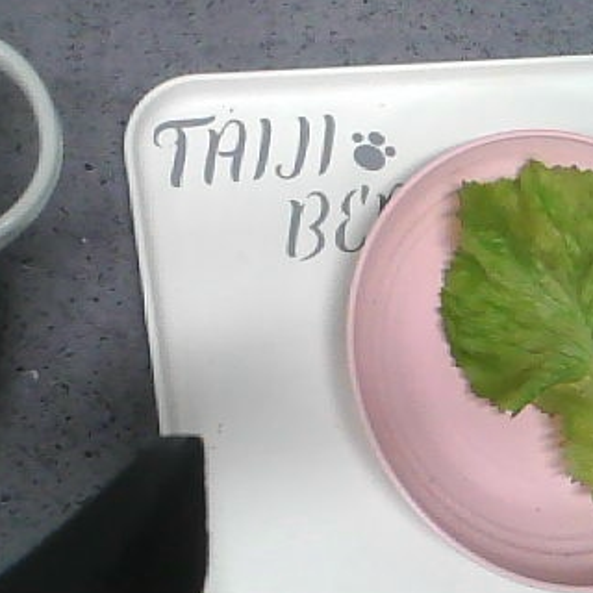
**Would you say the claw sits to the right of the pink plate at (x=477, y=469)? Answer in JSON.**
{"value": false}

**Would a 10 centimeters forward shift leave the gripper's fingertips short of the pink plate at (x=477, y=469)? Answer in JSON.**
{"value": true}

